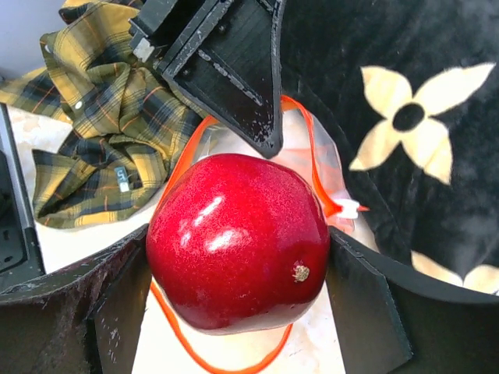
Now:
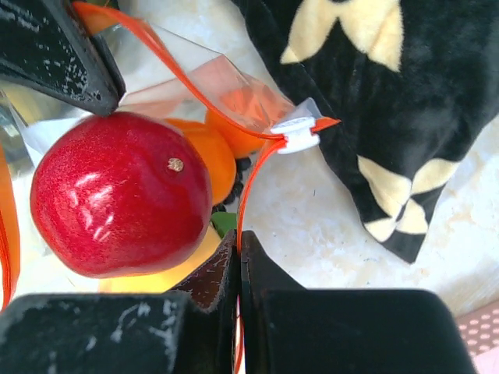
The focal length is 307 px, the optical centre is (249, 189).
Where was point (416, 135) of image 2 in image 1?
[466, 237]
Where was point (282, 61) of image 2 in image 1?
[350, 168]
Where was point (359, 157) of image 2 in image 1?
[413, 252]
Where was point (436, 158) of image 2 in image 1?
[485, 264]
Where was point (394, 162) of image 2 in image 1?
[446, 258]
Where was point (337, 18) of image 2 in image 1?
[400, 141]
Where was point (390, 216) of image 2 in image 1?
hidden
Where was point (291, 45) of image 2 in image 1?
[359, 157]
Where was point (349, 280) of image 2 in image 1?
out of view
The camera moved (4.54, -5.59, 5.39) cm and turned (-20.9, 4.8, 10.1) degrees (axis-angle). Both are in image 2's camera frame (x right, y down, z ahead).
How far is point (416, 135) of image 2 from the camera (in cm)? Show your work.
Match in image 1: (466, 237)
Lens distortion: small
Without the rotation = (466, 237) rotated by (20.9, -4.8, -10.1) degrees = (431, 88)
Disparity in y = 88 - 135 = -47 px
Pixels from centre = 88 - 189 = -101 px
Depth = (focal length · move down - pixels from centre · move ahead) / disparity = (307 · (-5.59) - (-101) · 5.39) / (-47) = (-1716.13 - (-544.39)) / (-47) = -1171.74 / (-47) = 24.9 cm
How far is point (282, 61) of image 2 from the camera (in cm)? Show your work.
Match in image 1: (350, 168)
Lens distortion: small
Without the rotation = (350, 168) rotated by (20.9, -4.8, -10.1) degrees = (315, 32)
Disparity in x = 315 - 282 = 33 px
Pixels from centre = 315 - 249 = 66 px
Depth = (focal length · move right - pixels from centre · move ahead) / disparity = (307 · 4.54 - 66 · 5.39) / 33 = (1393.78 - 355.74) / 33 = 1038.04 / 33 = 31.5 cm
